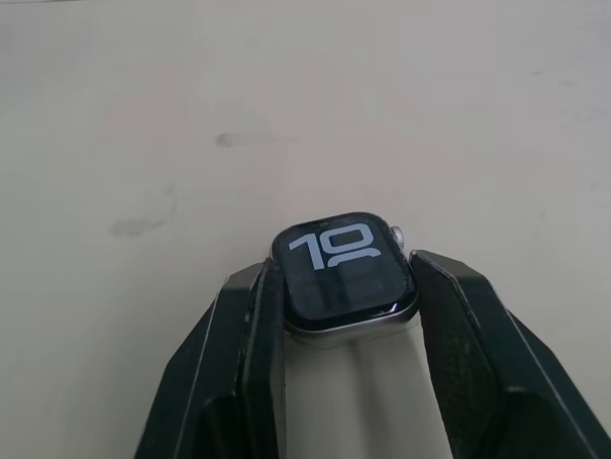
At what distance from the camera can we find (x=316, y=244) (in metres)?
0.103

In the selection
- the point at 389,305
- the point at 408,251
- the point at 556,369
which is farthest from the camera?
the point at 408,251

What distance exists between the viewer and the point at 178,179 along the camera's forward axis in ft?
0.476

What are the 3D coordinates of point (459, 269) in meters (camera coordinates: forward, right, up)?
(0.083, 0.032, -0.008)

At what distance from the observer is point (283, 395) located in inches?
2.84

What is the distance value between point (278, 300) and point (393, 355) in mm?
42

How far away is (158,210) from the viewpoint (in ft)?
0.446

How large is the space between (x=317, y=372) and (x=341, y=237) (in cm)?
3.5

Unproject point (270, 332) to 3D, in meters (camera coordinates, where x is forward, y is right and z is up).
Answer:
(0.068, -0.006, -0.017)

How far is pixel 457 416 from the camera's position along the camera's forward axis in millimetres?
70

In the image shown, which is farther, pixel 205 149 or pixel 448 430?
pixel 205 149

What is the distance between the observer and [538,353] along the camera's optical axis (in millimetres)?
61

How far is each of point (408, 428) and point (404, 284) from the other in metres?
0.034

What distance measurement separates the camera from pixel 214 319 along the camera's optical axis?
2.71 inches

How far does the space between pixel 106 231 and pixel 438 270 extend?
0.105 metres

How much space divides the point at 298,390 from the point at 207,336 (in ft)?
0.141

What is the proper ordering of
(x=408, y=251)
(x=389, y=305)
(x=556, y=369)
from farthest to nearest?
(x=408, y=251)
(x=389, y=305)
(x=556, y=369)

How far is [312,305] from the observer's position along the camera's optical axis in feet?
0.300

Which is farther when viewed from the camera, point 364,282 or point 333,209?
point 333,209

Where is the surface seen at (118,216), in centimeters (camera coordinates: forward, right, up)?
(13.5, -6.4, 0.4)

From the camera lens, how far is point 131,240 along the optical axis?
0.128 metres
